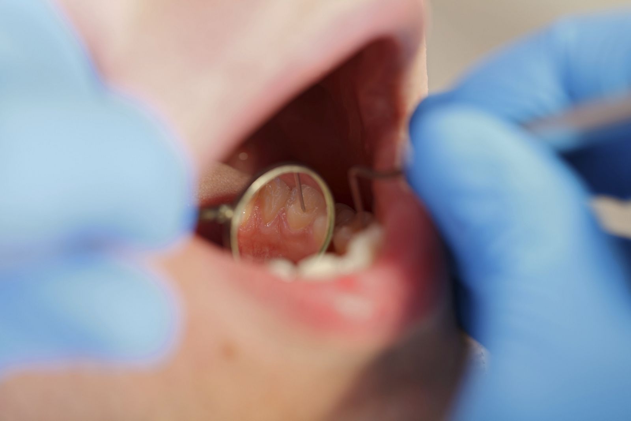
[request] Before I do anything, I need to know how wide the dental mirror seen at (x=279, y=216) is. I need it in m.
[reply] About 0.021 m across.
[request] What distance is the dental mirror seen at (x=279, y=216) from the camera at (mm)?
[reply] Close to 205 mm.
